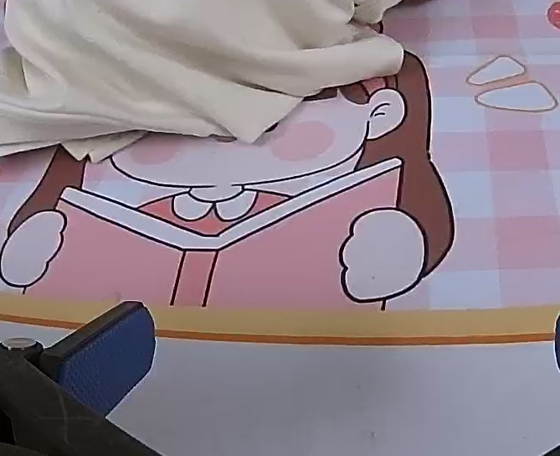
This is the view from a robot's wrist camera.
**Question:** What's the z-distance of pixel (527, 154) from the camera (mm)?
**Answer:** 259

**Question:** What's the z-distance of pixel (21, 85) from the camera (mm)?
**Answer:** 307

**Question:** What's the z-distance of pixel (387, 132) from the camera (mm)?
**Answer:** 284

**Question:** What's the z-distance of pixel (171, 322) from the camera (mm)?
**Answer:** 237

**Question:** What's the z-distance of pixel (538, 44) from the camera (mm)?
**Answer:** 311

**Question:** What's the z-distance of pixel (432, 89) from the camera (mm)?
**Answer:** 299

